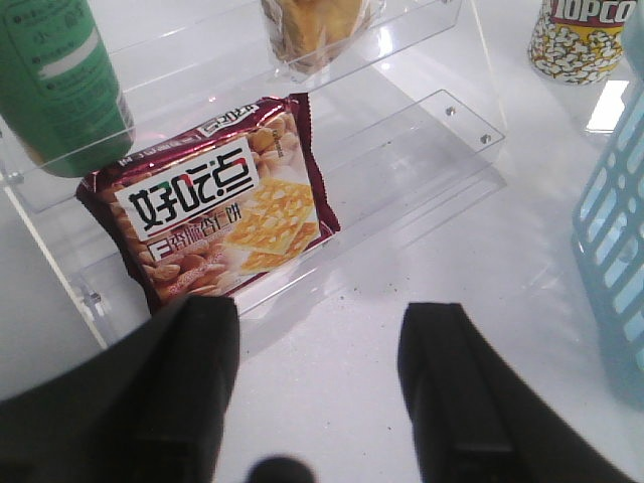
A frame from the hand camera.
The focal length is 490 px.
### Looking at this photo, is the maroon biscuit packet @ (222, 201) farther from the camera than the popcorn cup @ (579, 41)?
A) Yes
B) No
B

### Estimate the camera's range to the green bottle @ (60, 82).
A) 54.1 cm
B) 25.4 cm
B

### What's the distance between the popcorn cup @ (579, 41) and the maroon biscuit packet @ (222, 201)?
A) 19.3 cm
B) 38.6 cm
B

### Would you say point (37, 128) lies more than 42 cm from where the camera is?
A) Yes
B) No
B

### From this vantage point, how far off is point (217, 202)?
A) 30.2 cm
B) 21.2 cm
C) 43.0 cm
A

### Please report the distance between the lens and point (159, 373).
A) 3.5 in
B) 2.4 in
A

